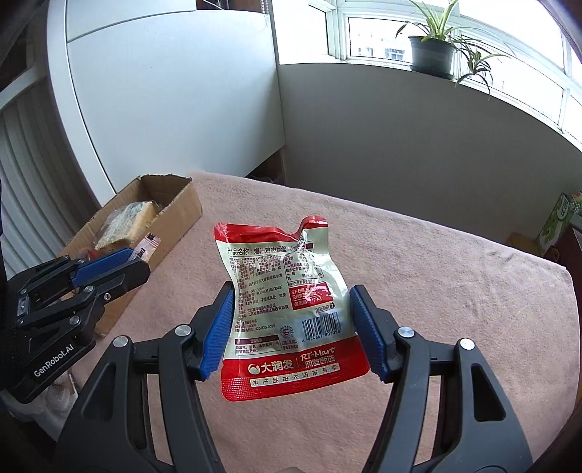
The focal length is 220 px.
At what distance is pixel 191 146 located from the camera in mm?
460

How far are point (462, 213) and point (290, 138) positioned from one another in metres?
0.702

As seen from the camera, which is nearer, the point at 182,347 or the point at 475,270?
the point at 182,347

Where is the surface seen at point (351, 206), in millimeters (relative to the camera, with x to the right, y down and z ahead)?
(89, -35, 324)

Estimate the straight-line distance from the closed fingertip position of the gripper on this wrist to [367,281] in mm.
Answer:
133

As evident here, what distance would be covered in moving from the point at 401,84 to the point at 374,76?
0.084 m

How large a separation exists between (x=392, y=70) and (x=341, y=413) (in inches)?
29.20

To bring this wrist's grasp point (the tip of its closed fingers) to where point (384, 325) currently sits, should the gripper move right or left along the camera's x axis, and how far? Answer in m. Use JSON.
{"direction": "right", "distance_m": 0.037}

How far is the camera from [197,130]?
1.516ft

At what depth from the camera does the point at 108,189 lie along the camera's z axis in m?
0.302

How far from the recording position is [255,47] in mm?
504

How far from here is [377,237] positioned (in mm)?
276

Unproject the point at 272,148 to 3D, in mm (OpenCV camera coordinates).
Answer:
(-69, -292, 774)

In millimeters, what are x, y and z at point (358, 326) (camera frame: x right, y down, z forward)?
(32, 46, 95)

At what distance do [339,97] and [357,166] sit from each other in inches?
9.88

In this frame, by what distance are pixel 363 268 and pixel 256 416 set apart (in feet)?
0.628

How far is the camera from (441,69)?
40.4 cm

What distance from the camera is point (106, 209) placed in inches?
11.80

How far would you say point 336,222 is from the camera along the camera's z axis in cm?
30.3

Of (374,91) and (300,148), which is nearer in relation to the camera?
(374,91)

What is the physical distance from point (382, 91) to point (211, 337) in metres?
0.712

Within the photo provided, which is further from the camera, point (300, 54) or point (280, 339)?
point (300, 54)

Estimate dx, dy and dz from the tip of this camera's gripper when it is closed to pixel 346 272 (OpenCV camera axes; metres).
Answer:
(0.060, 0.011, 0.114)

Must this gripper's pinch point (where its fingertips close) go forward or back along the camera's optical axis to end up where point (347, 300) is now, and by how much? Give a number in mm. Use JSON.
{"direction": "back", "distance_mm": 19}

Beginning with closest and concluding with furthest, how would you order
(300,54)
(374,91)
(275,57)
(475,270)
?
(475,270) → (374,91) → (275,57) → (300,54)

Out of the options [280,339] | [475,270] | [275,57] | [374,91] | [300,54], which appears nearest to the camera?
[280,339]

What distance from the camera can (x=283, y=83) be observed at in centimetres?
66.1
